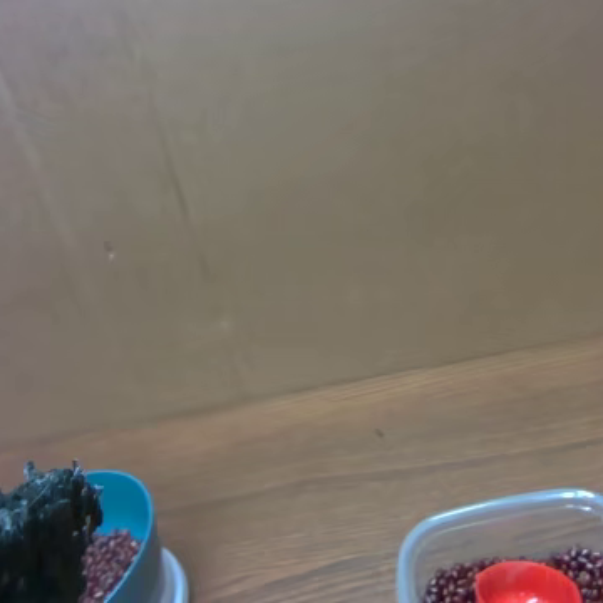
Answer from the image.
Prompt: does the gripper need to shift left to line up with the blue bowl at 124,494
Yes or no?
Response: Yes

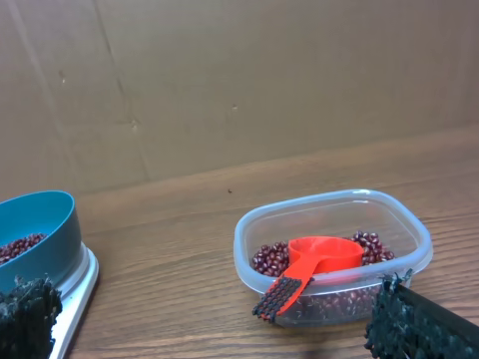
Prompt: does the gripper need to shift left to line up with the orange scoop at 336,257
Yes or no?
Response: No

